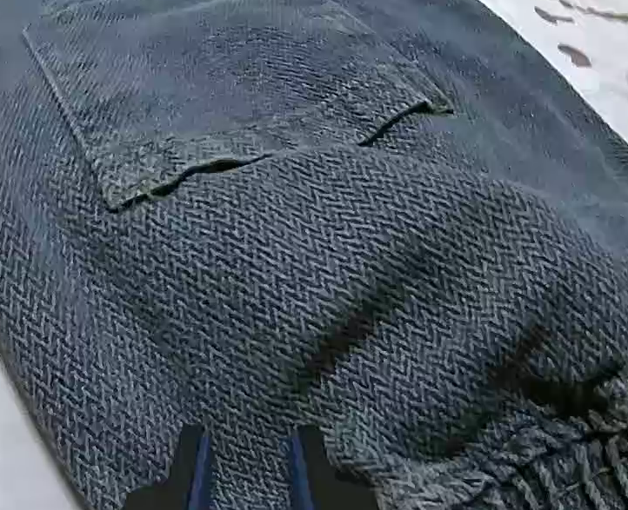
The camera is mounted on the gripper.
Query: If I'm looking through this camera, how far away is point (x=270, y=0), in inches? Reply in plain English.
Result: 8.1 inches.
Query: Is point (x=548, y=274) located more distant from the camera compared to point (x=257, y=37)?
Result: nope
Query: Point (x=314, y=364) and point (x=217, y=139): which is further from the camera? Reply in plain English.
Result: Looks like point (x=217, y=139).
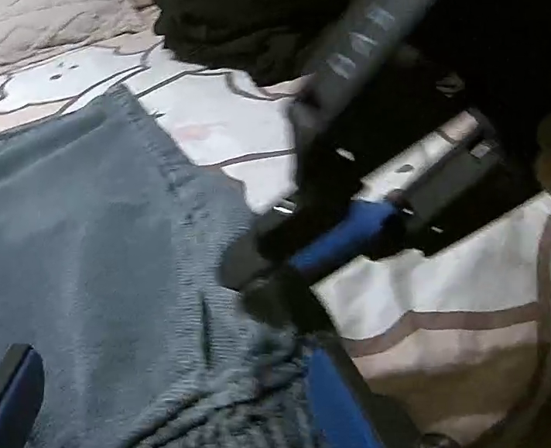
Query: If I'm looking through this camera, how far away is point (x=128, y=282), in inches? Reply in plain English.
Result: 9.9 inches.
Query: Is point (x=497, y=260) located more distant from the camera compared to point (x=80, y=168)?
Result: nope
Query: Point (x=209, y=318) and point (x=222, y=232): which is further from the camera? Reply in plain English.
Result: Looks like point (x=222, y=232).
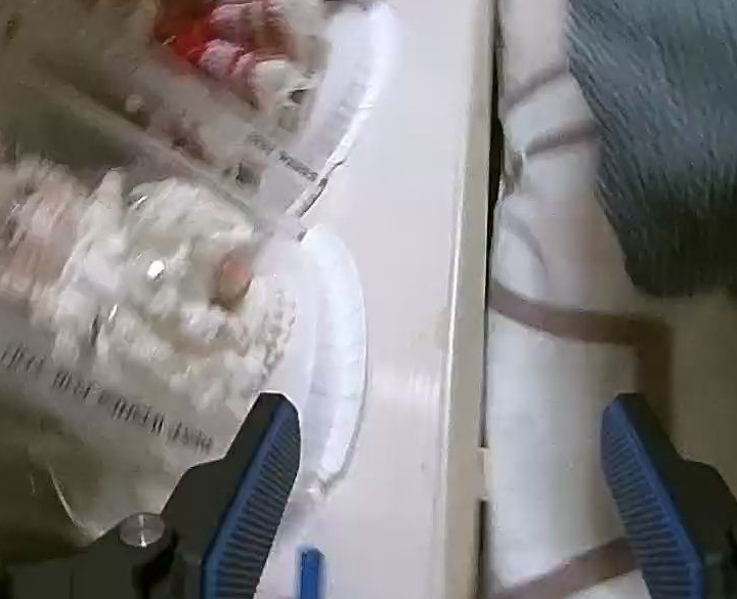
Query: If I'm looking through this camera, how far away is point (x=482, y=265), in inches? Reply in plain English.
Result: 10.7 inches.
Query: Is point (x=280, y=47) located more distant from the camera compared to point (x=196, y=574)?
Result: yep
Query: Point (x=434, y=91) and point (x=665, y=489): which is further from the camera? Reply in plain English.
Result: Looks like point (x=434, y=91).
